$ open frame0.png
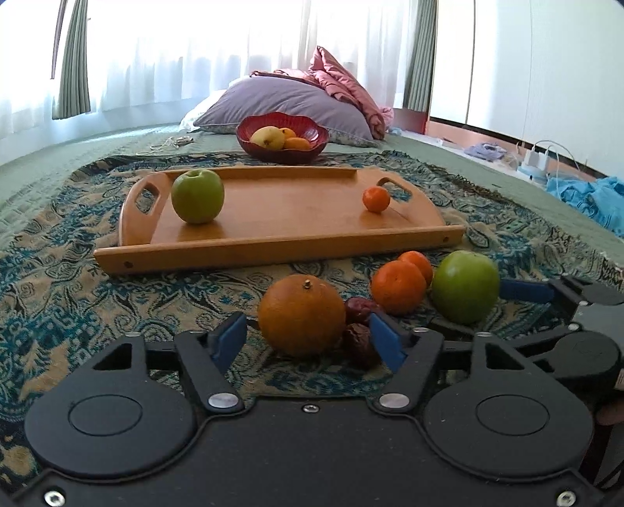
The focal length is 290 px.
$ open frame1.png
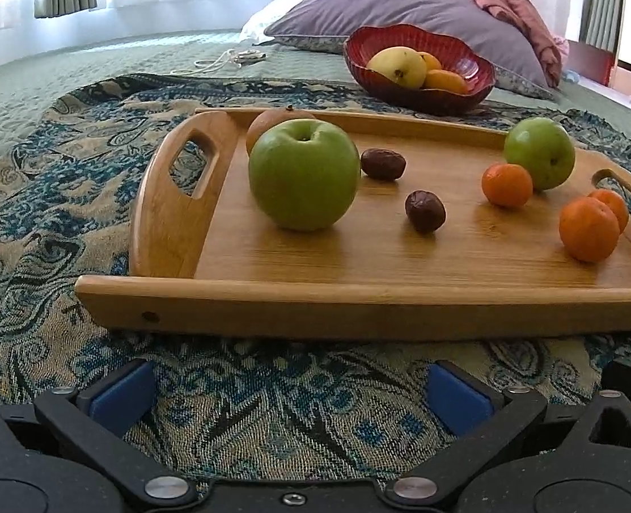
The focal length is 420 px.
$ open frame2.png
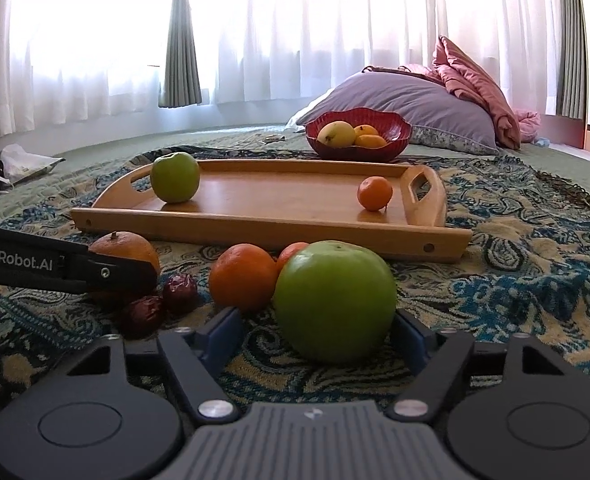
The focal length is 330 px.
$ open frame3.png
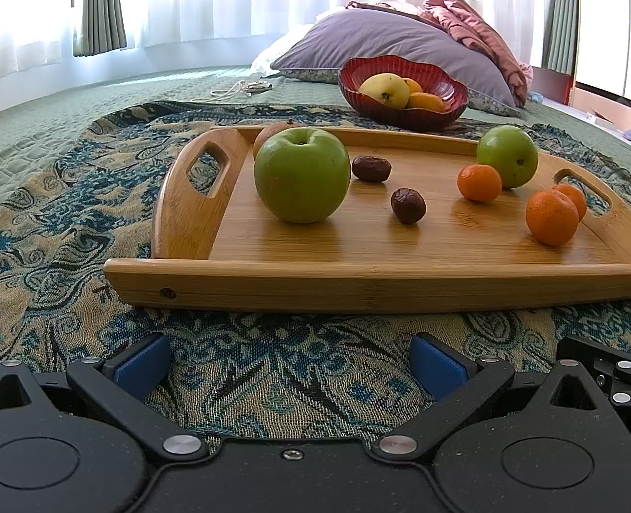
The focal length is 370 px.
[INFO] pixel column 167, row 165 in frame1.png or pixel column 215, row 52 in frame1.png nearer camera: pixel column 167, row 165 in frame1.png
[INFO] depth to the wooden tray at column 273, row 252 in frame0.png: 0.242 m
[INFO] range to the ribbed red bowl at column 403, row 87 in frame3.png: 0.495 m
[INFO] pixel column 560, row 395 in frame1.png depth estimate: 0.148 m
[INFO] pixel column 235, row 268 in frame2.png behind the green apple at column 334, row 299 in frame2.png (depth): 0.043 m
